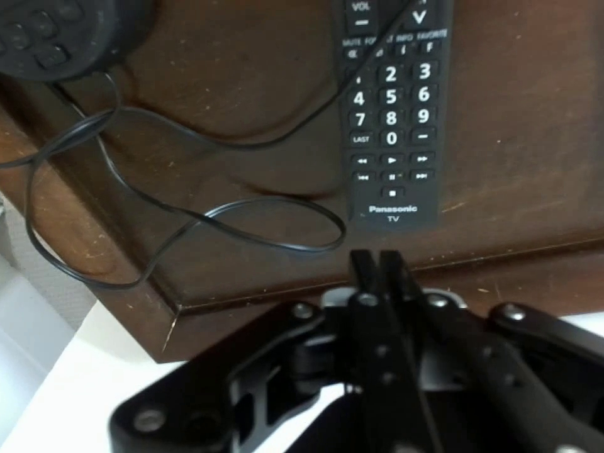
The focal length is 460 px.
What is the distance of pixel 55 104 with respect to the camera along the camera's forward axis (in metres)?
0.272

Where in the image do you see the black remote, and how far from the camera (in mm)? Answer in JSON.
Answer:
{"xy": [392, 125], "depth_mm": 223}

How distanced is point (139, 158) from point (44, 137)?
0.061m

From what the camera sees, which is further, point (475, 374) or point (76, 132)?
point (76, 132)

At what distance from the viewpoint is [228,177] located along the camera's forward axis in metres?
0.290

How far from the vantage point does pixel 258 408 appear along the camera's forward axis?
4.00 inches

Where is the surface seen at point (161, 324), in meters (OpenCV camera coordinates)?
(-0.112, 0.078, 0.365)

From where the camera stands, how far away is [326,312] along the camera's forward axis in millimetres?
121

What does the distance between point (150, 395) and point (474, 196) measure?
0.229m

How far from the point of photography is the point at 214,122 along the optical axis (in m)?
0.265

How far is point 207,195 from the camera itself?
0.988ft

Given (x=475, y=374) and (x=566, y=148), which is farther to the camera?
(x=566, y=148)

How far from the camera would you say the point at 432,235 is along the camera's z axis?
0.293 meters

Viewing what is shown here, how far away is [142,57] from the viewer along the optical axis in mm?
246

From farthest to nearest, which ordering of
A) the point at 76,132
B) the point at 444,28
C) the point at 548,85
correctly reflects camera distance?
the point at 76,132 > the point at 548,85 > the point at 444,28

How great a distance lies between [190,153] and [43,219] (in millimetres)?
108

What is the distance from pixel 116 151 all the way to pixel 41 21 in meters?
0.100

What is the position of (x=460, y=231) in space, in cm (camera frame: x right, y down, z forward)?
(9.8, 0.3, 28.9)
